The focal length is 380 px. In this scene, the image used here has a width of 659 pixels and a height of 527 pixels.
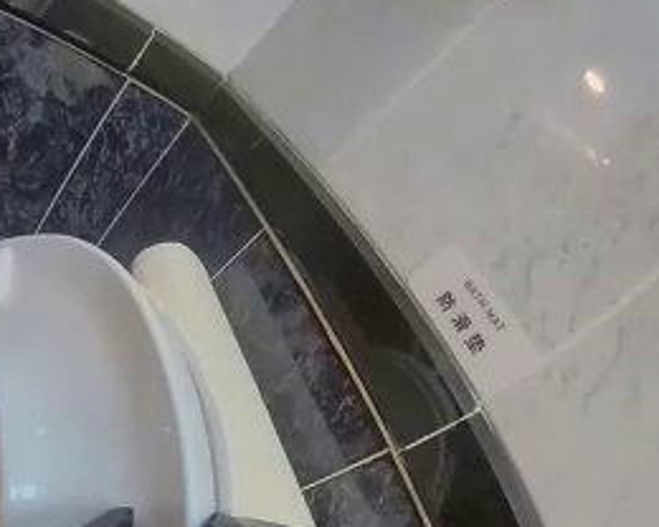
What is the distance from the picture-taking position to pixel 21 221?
1.405 feet

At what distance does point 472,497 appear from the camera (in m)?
0.235

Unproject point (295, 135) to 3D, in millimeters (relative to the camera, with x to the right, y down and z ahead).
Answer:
(-30, -130, 393)

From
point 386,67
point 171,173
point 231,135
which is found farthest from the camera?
point 171,173

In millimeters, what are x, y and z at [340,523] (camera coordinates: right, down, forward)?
(22, 196, 266)

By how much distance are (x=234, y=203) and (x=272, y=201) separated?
2.08 inches

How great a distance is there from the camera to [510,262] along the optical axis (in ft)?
0.898

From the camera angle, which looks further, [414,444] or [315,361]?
[315,361]

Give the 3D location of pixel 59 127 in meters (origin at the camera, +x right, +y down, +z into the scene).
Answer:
(-0.312, -0.183, 0.383)

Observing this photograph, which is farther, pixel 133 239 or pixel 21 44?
pixel 133 239

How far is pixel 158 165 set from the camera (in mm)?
509

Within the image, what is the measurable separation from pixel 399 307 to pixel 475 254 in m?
0.065

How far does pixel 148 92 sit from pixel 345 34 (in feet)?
0.788

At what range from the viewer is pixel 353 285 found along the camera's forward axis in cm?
31.9

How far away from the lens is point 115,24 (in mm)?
345

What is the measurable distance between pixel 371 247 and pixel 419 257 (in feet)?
0.128

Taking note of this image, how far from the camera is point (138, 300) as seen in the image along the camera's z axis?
0.119m

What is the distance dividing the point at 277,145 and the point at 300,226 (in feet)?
0.323

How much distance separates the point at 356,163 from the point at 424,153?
59mm

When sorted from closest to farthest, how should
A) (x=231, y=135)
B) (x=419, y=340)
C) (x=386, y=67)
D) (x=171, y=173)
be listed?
(x=419, y=340) < (x=386, y=67) < (x=231, y=135) < (x=171, y=173)

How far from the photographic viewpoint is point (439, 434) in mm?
258

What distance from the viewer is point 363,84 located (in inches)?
14.47

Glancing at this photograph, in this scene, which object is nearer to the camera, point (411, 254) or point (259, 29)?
point (411, 254)
